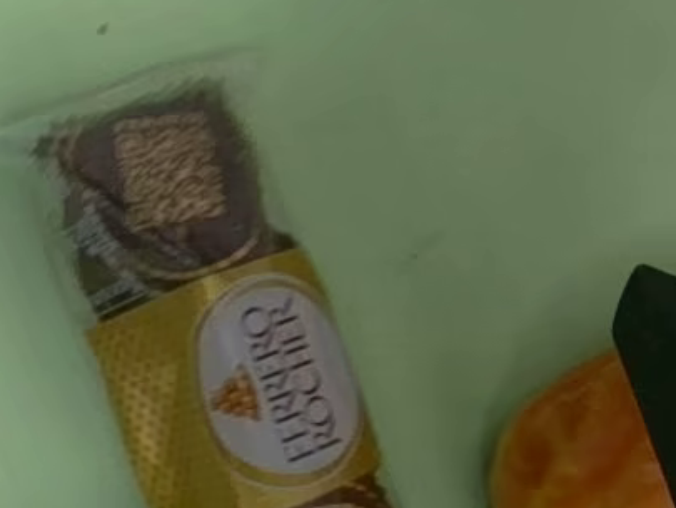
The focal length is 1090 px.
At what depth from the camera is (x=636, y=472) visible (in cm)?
18.6

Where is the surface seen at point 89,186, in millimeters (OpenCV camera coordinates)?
(-44, -12, 191)

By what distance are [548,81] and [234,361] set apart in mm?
96

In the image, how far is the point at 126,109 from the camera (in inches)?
7.69

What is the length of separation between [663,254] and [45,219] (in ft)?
0.414

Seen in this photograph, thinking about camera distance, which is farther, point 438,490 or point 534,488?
point 438,490

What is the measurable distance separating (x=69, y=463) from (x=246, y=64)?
0.090 m

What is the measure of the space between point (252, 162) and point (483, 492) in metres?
0.083

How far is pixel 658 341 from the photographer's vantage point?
117 mm

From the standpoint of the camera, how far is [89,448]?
0.215 meters

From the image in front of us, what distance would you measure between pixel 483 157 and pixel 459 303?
0.030m

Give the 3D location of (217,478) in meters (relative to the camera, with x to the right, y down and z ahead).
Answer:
(-0.021, 0.039, 0.186)

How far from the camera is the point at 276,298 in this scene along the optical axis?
0.191 metres

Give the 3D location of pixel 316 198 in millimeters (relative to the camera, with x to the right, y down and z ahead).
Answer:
(-5, -11, 228)

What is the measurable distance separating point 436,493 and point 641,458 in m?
0.052

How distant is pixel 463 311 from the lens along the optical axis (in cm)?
23.1

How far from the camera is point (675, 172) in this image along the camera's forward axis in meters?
0.242

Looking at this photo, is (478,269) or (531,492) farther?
(478,269)

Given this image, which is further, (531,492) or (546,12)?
(546,12)

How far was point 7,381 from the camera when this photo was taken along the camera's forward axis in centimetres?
21.3

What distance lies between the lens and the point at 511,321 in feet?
0.763
